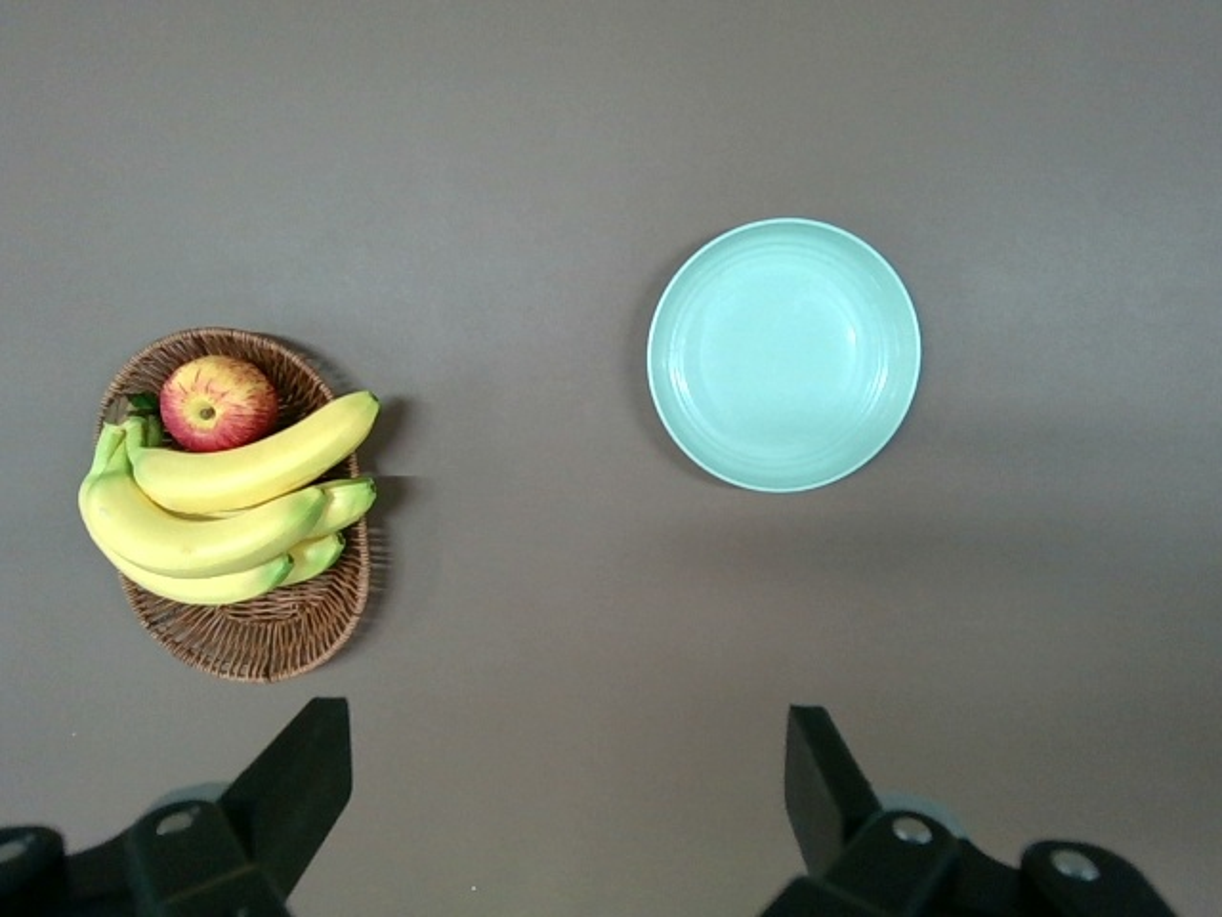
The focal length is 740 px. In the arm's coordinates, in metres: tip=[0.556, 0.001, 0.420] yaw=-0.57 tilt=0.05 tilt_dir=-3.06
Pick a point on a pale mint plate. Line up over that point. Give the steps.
Pale mint plate: at (783, 352)
Going straight down, the gripper lands at: (625, 482)
Gap right in the image ≈ 0.123 m
Gap up in the image ≈ 0.098 m
Image right, in the arm's axes = (cos(yaw), sin(yaw)) = (cos(-0.57), sin(-0.57)) = (0.842, -0.540)
Image up, in the arm's axes = (-sin(yaw), cos(yaw)) = (0.540, 0.842)
Move = gap right · image right + gap up · image up = 0.123 · (0.842, -0.540) + 0.098 · (0.540, 0.842) = (0.156, 0.016) m
Goal = tip + move = (0.556, 0.001) + (0.156, 0.016) = (0.712, 0.017) m
Length of the move = √(0.156² + 0.016²) = 0.157 m
Lined up to begin with (within 0.02 m)? 0.157 ≥ 0.02, so no
